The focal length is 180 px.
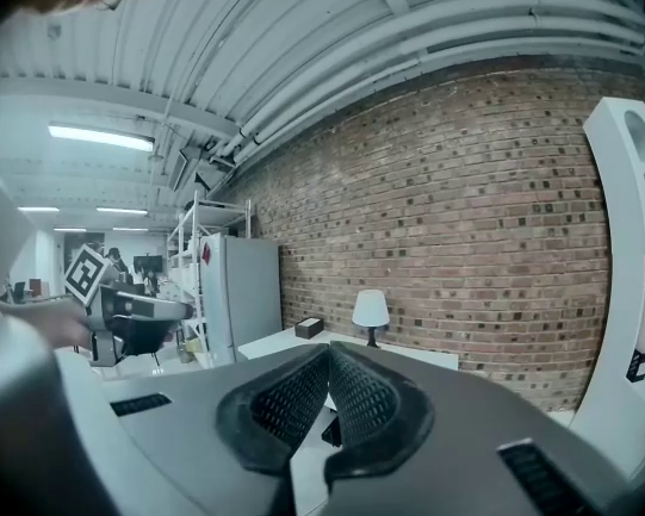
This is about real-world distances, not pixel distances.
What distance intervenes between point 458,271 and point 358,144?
1.06 meters

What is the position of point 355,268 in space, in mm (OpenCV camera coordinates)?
(224, 73, 1191)

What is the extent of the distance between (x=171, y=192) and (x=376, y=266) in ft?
14.34

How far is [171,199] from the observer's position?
3.48 meters

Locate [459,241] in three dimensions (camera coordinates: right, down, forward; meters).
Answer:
(0.708, -0.083, 0.785)

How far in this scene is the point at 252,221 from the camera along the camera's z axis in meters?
2.06

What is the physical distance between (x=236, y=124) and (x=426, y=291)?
2.30m

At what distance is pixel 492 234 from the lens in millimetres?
673

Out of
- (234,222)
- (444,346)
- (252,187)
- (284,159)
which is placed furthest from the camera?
(234,222)

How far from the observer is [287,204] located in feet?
5.36

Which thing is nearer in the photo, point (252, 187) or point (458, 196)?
point (458, 196)

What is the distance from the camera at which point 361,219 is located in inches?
45.48

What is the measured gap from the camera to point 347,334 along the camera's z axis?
1.24 m

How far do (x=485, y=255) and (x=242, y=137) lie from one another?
2.13m

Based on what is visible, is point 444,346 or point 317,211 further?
point 317,211

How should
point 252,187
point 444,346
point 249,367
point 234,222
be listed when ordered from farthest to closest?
point 234,222 → point 252,187 → point 444,346 → point 249,367

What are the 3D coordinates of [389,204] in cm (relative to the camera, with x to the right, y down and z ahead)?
(40.8, -32.9, 103.1)

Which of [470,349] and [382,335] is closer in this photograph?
[470,349]

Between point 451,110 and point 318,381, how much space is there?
1.37 meters

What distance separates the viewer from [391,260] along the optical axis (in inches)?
40.61

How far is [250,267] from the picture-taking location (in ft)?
4.56

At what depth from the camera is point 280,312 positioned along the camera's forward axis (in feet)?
5.24

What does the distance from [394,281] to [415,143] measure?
0.86 meters
